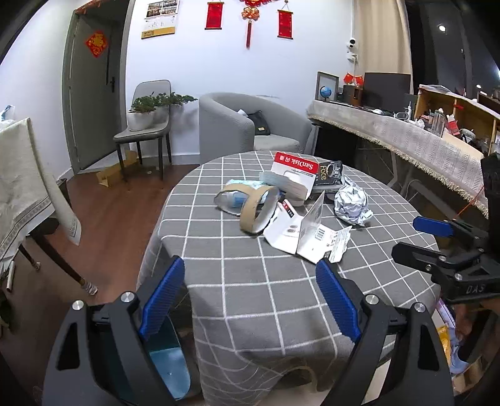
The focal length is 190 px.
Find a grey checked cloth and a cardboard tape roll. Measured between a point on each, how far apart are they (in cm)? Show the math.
Grey checked cloth: at (262, 319), depth ≈ 13.4 cm
Cardboard tape roll: at (254, 224), depth ≈ 22.4 cm
Gap across the image ≈ 6.9 cm
Depth gap = 22.4 − 13.4 = 9.0 cm
Distance = √(gap across the image² + depth gap²) = √(6.9² + 9.0²) = 11.3 cm
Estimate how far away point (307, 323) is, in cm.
13.0
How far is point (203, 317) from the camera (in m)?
0.149
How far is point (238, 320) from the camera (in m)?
0.132
